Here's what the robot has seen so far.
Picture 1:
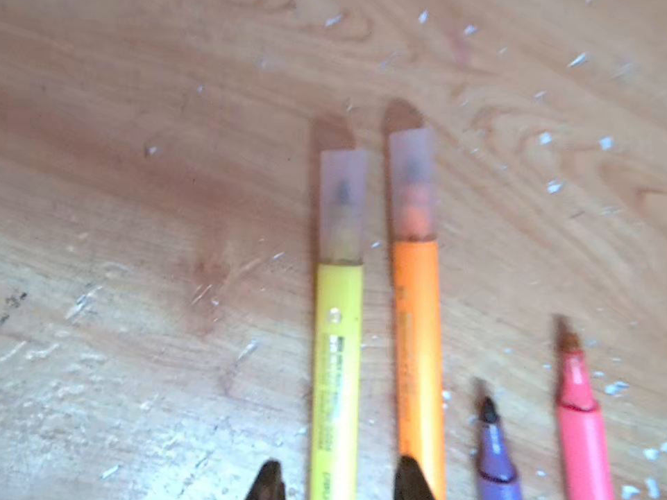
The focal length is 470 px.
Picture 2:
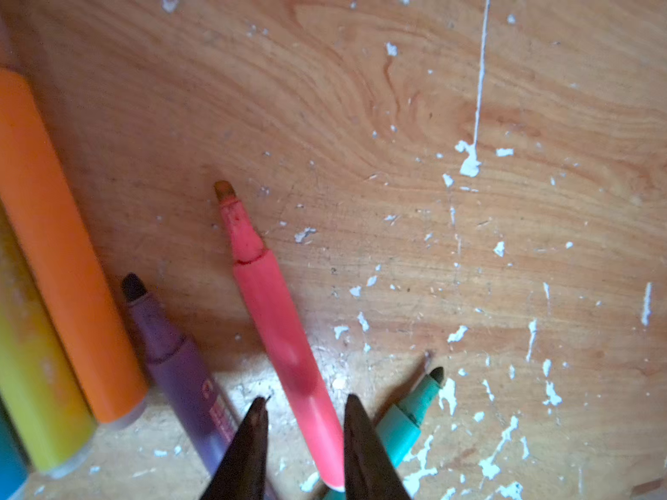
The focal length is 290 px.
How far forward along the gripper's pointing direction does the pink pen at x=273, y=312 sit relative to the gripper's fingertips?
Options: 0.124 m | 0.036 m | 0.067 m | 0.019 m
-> 0.019 m
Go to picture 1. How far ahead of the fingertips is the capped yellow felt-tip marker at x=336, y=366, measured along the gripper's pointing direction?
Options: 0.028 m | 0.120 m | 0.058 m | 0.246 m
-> 0.058 m
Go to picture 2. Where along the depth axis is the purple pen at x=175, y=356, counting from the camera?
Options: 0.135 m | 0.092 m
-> 0.092 m
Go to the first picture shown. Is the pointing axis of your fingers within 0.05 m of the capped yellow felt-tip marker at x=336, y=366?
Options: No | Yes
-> Yes
